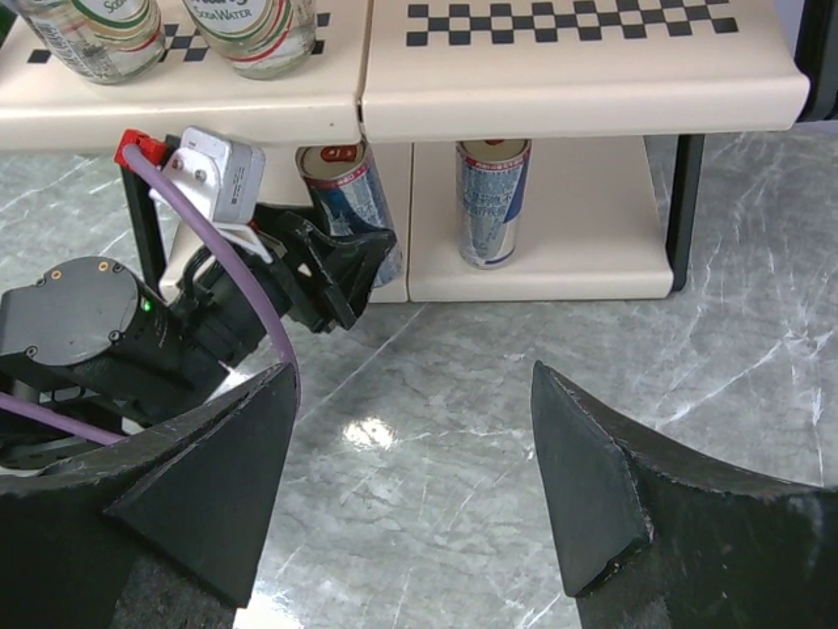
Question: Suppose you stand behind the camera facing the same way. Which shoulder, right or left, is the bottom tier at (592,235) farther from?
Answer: left

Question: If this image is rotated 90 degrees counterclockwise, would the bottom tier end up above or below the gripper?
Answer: above

